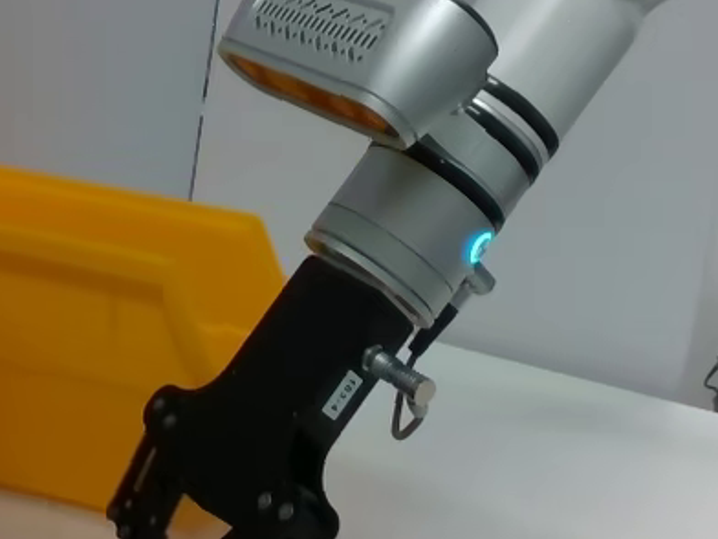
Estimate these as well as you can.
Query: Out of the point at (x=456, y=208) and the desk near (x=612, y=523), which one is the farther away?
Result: desk near (x=612, y=523)
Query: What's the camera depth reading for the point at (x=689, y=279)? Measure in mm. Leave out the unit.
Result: 827
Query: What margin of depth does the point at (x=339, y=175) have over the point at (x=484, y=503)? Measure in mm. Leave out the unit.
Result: 310
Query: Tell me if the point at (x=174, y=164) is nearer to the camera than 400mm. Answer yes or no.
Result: no
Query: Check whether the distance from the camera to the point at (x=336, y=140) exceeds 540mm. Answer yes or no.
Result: yes
